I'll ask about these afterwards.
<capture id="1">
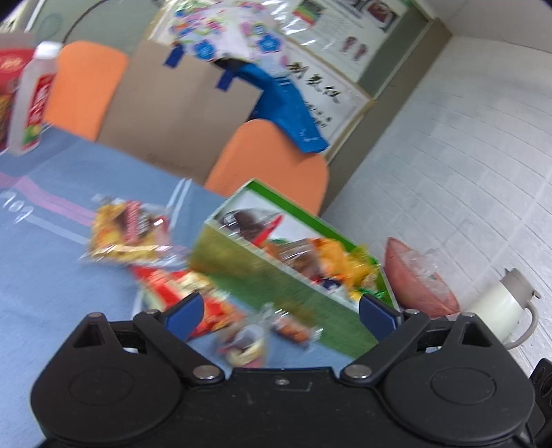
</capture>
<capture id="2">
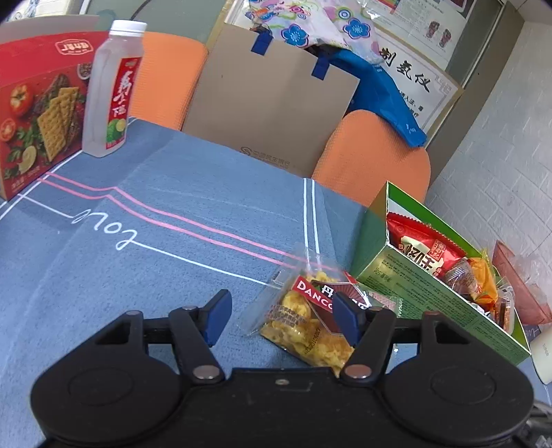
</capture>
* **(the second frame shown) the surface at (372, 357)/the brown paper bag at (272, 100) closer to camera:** The surface at (372, 357)
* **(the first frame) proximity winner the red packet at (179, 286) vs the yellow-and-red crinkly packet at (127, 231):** The red packet
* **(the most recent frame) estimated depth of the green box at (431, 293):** 201 millimeters
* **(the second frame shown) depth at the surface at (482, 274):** 237 millimeters
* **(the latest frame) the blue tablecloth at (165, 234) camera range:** 193 millimeters
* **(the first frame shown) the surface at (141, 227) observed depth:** 229 millimeters
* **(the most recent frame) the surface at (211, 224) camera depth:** 226 millimeters
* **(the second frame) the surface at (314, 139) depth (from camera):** 693 millimeters
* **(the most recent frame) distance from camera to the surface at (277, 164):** 722 millimeters
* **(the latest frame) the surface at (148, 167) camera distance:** 247 millimeters
